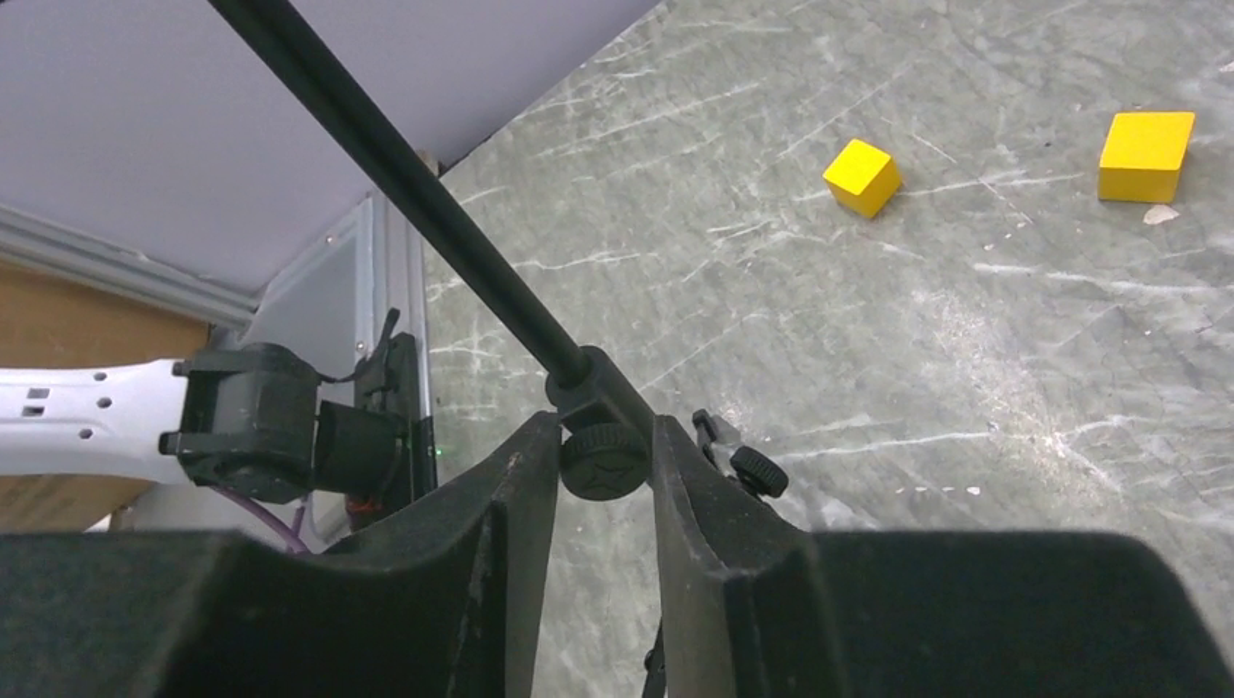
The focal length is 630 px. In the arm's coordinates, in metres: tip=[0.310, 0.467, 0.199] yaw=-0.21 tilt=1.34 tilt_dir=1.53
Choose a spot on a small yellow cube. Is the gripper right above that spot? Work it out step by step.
Small yellow cube: at (1150, 134)
Going straight down, the gripper lands at: (611, 428)
Gap right in the image ~ 0.147 m
Gap up in the image ~ 0.132 m
Image right, in the arm's axes = (cos(yaw), sin(yaw)) = (cos(-0.21), sin(-0.21)) = (0.978, -0.208)
Image up, in the arm's axes = (-sin(yaw), cos(yaw)) = (0.208, 0.978)
Move = gap right * image right + gap up * image up = 0.147 * (0.978, -0.208) + 0.132 * (0.208, 0.978) = (0.171, 0.099) m
Target = tip + move = (0.310, 0.467) + (0.171, 0.099) = (0.481, 0.566) m
Distance to move = sqrt(0.171**2 + 0.099**2) = 0.198 m
Lined up (within 0.02 m)? 0.198 >= 0.02, so no
